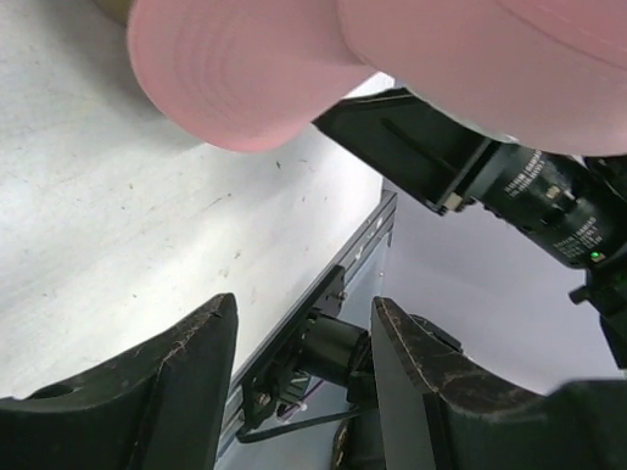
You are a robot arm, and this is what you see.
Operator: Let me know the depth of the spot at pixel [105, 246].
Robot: It's 22.1 cm away.
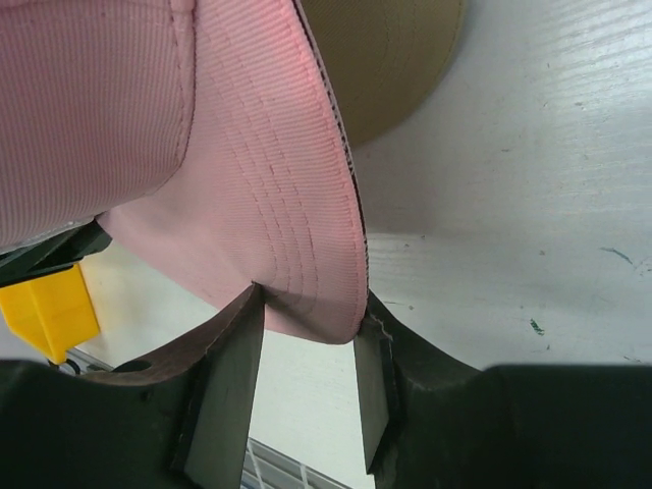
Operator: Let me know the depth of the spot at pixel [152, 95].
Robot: It's 11.6 cm away.
